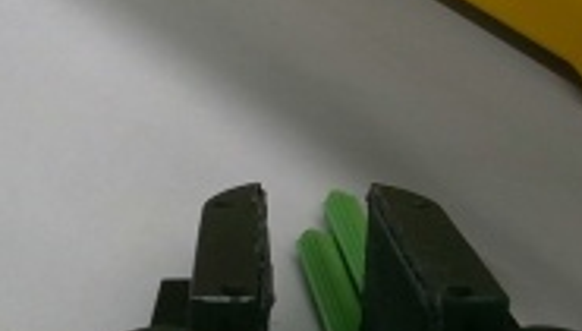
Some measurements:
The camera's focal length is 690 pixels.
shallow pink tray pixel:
No shallow pink tray visible
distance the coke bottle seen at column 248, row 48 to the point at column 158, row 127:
No coke bottle in view
